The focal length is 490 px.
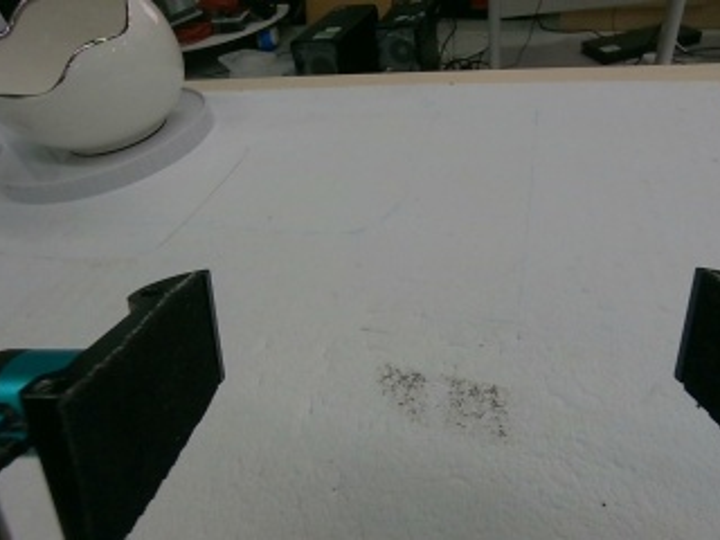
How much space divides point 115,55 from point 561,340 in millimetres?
316

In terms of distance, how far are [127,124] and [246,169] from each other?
0.299ft

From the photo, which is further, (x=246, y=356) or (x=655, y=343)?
(x=246, y=356)

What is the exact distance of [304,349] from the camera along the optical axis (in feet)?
0.702

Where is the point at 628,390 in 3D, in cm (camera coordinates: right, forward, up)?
(9.8, 17.2, -4.4)

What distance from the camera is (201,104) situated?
0.416m

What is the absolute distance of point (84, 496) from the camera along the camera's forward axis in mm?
59

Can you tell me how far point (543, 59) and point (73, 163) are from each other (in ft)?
6.808

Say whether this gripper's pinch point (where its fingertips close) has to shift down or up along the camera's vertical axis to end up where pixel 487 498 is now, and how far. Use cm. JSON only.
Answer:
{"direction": "down", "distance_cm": 6.7}

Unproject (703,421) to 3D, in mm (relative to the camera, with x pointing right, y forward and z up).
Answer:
(117, 158, -52)

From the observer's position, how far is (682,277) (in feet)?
0.673

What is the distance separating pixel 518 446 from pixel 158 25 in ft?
1.168

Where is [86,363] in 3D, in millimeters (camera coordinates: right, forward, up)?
(-35, 65, -12)

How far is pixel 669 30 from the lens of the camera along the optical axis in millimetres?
1552

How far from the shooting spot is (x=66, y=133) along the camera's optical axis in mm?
341

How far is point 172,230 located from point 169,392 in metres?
0.245

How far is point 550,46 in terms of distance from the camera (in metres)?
2.099

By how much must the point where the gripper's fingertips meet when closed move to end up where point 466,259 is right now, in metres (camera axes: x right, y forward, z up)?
(0.036, 0.127, 0.011)

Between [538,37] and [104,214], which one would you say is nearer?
[104,214]

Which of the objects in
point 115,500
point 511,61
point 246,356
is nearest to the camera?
point 115,500

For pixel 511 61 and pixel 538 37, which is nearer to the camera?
pixel 511 61

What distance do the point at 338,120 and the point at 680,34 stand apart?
2175 millimetres

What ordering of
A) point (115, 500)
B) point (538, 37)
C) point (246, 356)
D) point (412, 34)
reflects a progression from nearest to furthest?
point (115, 500)
point (246, 356)
point (412, 34)
point (538, 37)

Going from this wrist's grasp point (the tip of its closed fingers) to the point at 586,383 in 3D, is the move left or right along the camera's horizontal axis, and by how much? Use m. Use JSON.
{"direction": "right", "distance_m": 0.067}

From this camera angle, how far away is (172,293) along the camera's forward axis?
0.081 metres

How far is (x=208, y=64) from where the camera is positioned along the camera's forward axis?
2.687 meters

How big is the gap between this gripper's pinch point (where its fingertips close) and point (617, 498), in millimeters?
97
